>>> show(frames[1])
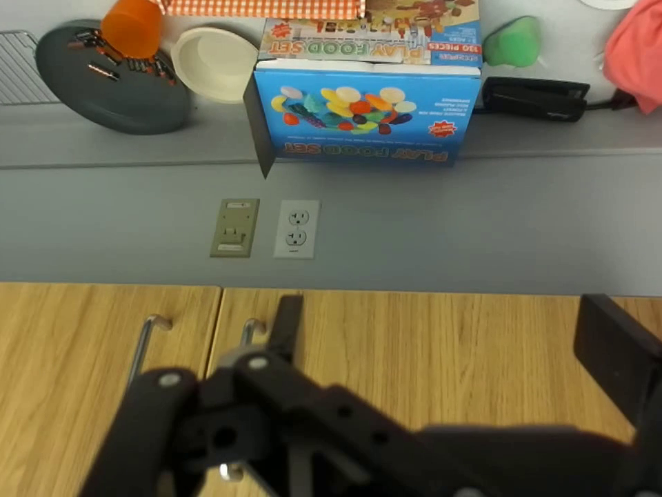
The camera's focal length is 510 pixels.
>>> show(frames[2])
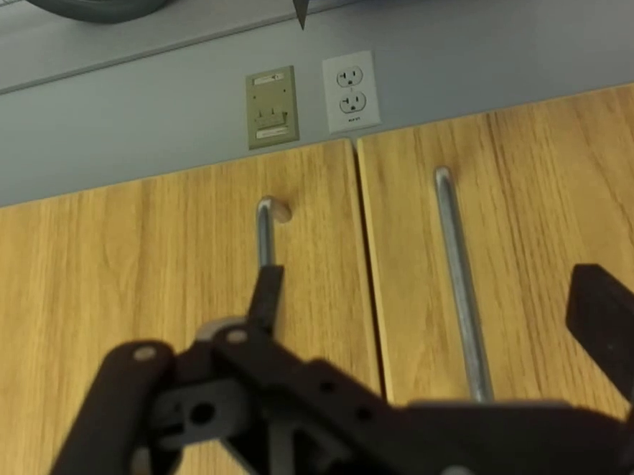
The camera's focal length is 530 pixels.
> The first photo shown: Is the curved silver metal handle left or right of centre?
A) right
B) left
B
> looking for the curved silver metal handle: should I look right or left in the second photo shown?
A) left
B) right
B
